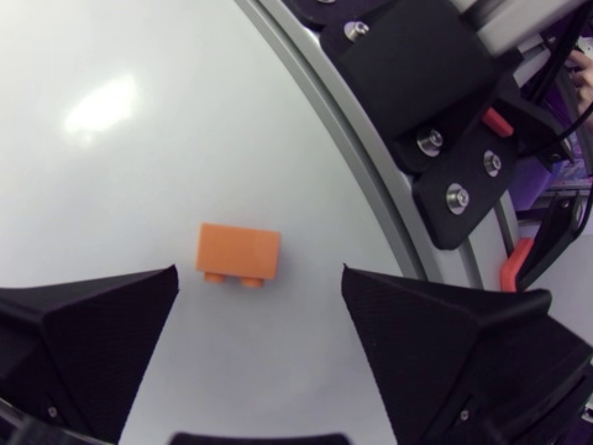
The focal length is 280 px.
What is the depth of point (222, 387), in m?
0.128
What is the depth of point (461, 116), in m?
0.088
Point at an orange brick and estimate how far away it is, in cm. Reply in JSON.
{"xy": [239, 251], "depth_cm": 10.7}
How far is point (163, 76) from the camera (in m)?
0.144
